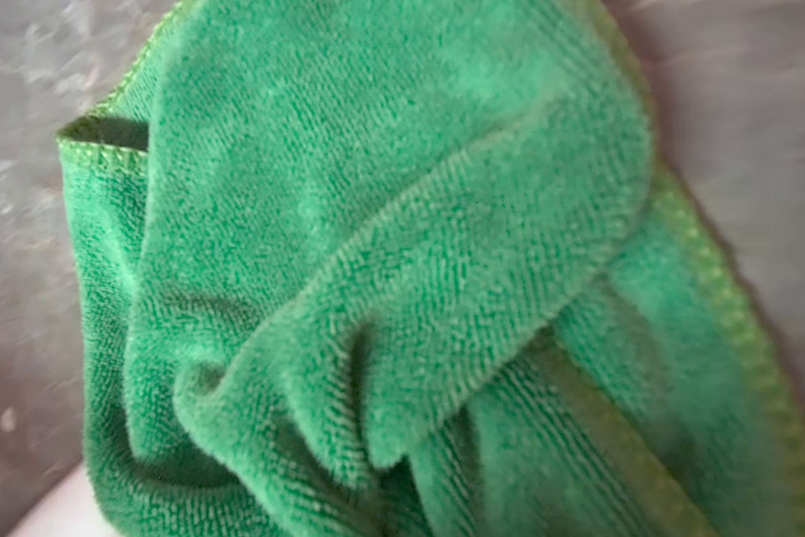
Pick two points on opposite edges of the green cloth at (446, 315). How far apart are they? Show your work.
Physical size: about 14.3 cm
Edges: (84, 345), (744, 292)
Size in the image = sqrt((744 - 84)^2 + (345 - 292)^2) = 662 px
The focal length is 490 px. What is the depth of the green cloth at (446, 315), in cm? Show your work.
Depth = focal length * physical size / size in the image = 490 * 14.3 / 662 = 10.6 cm
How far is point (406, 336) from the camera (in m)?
0.09
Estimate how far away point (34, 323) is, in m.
0.15
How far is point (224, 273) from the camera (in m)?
0.11
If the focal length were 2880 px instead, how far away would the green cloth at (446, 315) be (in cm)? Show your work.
Depth = focal length * physical size / size in the image = 2880 * 14.3 / 662 = 62.2 cm
